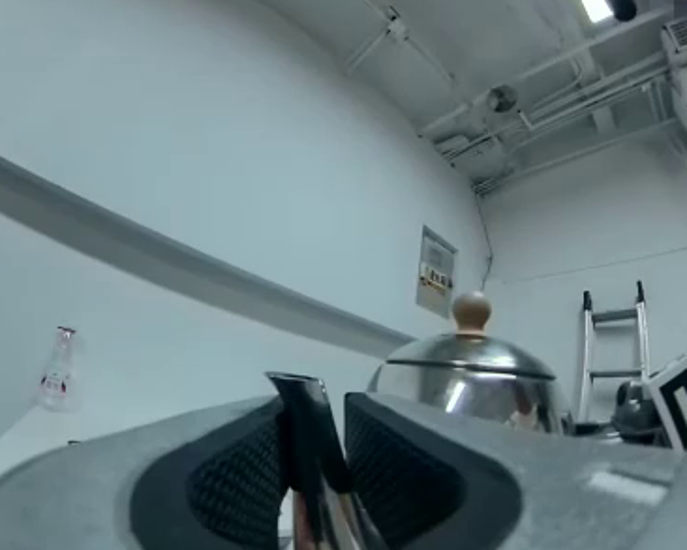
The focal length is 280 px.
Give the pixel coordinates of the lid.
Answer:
(470, 350)

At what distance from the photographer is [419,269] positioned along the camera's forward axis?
1.750 meters

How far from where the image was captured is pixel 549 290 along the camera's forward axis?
189.0 cm

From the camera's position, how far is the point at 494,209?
2.438 m

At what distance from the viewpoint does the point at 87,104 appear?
70.2 cm

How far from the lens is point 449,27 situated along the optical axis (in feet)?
4.545

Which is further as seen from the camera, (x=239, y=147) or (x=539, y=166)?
(x=539, y=166)

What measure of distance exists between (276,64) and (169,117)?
72.4 centimetres

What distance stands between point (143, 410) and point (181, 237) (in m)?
0.667

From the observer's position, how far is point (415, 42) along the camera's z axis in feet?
4.458

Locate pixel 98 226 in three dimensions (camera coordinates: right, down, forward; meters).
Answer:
(-0.914, -0.178, 0.836)

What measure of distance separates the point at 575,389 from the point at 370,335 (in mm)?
1432

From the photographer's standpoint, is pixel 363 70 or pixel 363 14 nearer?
pixel 363 14

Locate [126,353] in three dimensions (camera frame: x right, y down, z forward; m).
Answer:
(-0.786, 0.298, 0.855)

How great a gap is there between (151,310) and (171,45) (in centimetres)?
118.2

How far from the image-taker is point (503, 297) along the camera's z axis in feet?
7.021

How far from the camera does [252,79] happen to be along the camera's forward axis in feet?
3.853

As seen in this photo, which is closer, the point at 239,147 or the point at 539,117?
the point at 239,147
